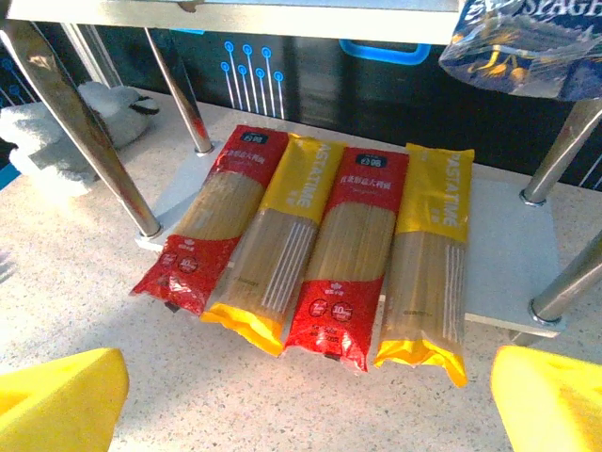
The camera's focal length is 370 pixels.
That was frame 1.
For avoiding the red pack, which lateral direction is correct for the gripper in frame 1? Right.
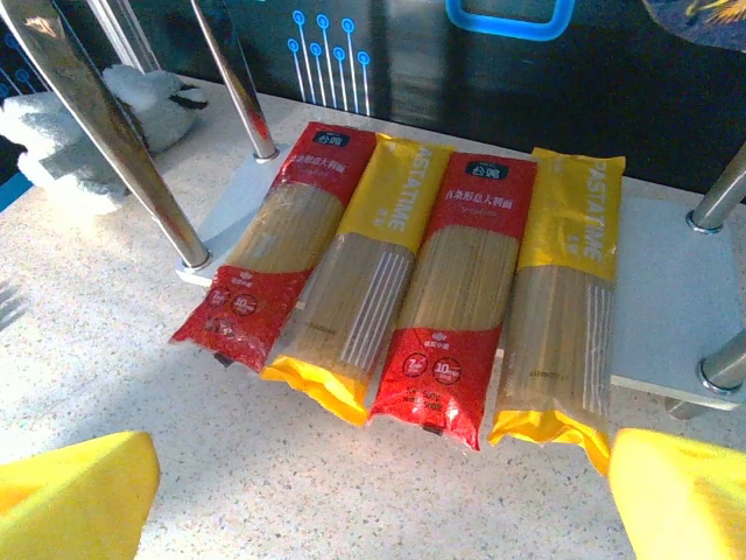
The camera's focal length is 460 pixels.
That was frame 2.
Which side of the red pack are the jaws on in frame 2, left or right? Right.
